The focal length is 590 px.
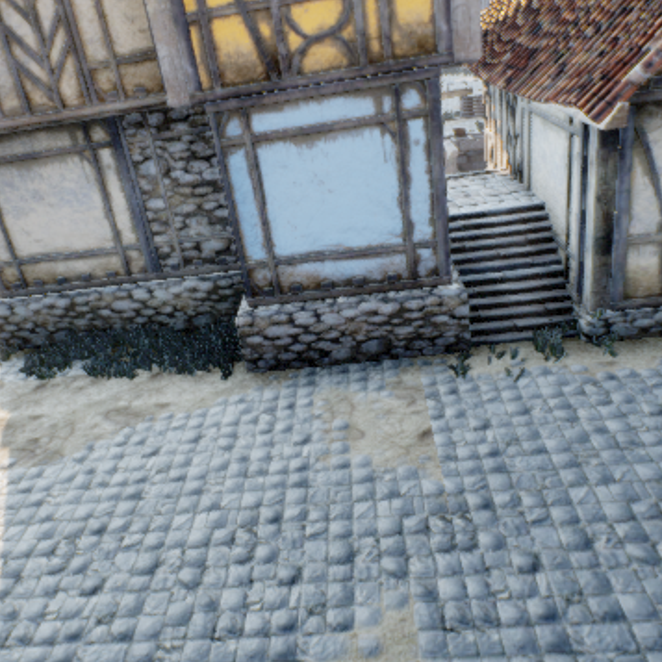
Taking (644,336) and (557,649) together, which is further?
(644,336)

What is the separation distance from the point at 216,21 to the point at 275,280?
140 inches

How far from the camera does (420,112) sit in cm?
748

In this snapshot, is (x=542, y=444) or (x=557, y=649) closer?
(x=557, y=649)

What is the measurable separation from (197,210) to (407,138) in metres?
3.91

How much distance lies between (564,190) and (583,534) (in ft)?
16.5

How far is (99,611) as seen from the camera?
19.0ft

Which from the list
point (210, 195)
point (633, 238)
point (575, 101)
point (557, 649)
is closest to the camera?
point (557, 649)

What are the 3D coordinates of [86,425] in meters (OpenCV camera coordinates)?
(-3.55, 1.34, 8.49)

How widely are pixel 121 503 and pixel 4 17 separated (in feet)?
22.5

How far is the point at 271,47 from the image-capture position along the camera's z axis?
720 centimetres

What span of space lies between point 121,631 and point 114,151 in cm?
695

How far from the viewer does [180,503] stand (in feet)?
22.6

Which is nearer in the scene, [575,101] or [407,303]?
[575,101]

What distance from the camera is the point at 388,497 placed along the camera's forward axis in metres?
6.60

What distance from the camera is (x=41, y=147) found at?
9.27m

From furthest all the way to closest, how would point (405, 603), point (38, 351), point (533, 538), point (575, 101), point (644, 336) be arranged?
point (38, 351), point (644, 336), point (575, 101), point (533, 538), point (405, 603)

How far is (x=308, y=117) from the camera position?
7.55 meters

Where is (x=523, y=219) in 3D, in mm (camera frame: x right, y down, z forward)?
(3113, -1847, 9758)

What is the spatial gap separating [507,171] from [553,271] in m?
3.37

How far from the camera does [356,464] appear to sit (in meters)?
7.11

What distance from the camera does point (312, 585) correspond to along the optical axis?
5769mm

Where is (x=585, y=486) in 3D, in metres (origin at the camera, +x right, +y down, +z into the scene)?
(2.58, 1.56, 6.42)
